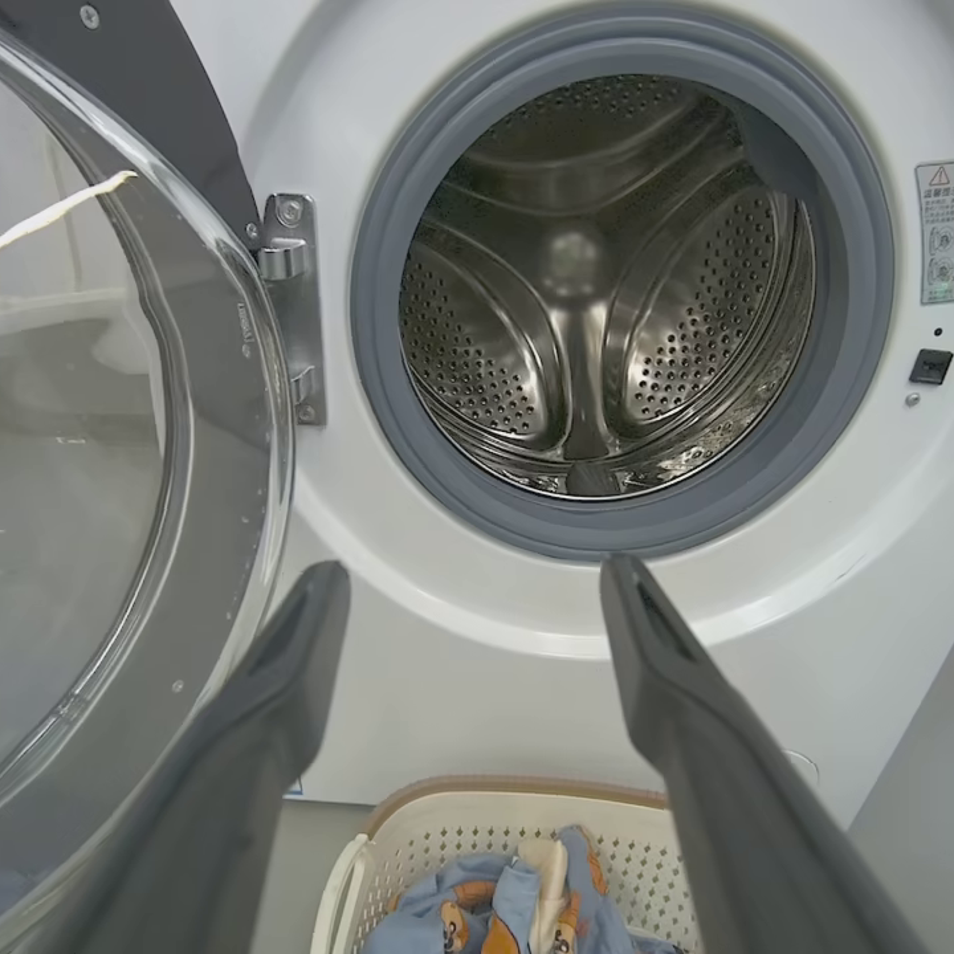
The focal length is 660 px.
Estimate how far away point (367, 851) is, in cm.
43.4
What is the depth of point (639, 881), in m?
0.485
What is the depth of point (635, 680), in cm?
8.4
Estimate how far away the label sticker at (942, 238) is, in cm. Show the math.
Real size ≈ 7.7 cm
Opposite edges: (939, 163), (945, 302)
Size in pixels = √((945 - 939)² + (302 - 163)²) = 139 px
Depth = focal length × real size / size in pixels = 660 × 7.7 / 139 = 36.6 cm
